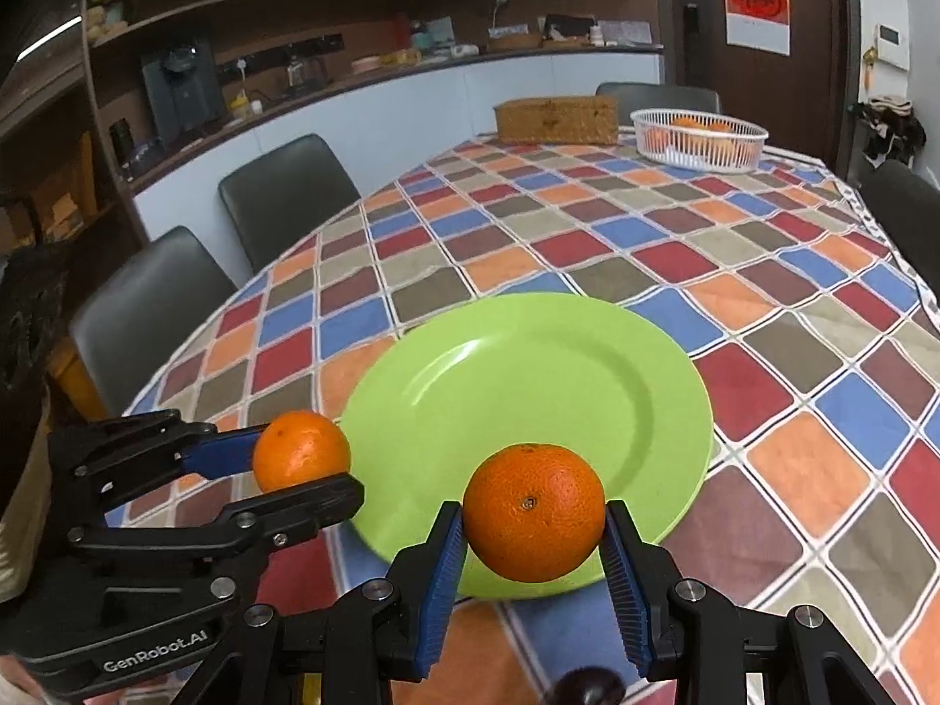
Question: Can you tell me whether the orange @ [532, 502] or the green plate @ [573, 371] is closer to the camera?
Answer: The orange.

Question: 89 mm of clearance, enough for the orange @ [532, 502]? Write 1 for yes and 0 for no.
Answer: 1

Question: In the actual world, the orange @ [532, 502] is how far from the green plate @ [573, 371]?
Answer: 171 mm.

